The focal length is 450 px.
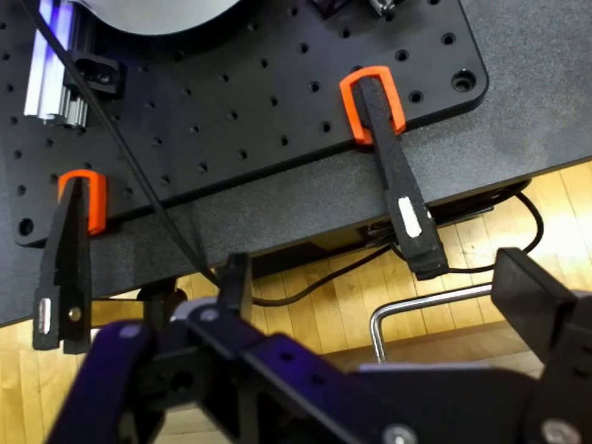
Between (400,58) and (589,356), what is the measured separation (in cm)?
20.4

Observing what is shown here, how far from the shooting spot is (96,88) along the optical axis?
0.276 m

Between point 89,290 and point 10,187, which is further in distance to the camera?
point 10,187

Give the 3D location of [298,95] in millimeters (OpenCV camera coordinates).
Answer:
(1, -73, 260)

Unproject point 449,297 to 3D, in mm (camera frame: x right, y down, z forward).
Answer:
(95, 47, 282)

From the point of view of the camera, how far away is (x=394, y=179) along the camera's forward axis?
0.208 m

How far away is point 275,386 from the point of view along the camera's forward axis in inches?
3.32

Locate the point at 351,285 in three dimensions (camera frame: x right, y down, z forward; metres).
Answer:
(0.125, 0.145, 1.025)

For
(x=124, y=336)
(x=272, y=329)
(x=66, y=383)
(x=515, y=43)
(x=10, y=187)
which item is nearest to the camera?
(x=124, y=336)

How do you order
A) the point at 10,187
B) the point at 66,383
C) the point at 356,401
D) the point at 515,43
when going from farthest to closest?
1. the point at 66,383
2. the point at 10,187
3. the point at 515,43
4. the point at 356,401

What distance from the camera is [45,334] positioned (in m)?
0.235

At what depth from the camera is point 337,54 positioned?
25.8cm

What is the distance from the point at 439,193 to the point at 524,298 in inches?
4.48

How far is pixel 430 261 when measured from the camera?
0.718 ft

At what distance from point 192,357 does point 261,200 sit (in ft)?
0.557

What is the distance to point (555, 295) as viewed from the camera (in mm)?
123

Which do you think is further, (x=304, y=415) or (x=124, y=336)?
(x=124, y=336)

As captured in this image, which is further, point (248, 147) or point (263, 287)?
point (263, 287)

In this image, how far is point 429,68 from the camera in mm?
244

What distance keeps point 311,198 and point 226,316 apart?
15.6cm

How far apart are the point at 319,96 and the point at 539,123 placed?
4.65 inches

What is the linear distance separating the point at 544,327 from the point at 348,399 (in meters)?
0.080

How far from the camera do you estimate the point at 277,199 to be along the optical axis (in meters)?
0.266
